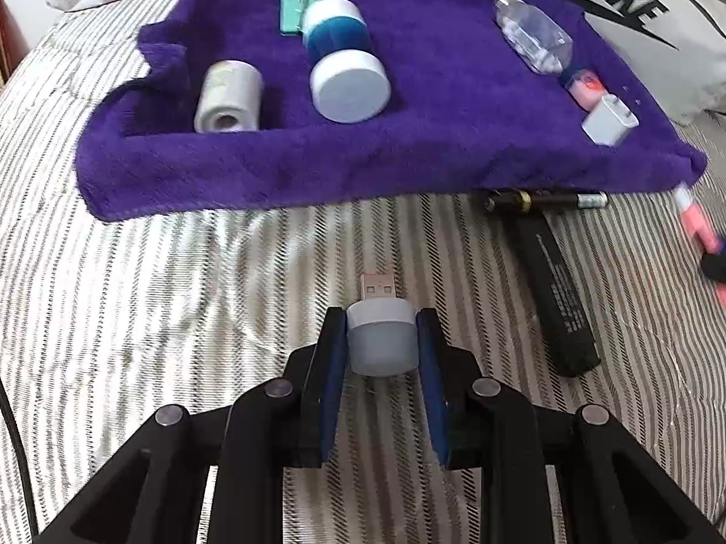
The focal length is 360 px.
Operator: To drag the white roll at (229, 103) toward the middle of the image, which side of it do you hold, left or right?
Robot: Right
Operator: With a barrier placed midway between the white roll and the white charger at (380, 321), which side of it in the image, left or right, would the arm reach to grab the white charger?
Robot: Right
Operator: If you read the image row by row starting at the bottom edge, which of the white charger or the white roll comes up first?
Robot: The white charger
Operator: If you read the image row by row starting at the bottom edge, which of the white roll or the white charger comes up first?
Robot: The white charger
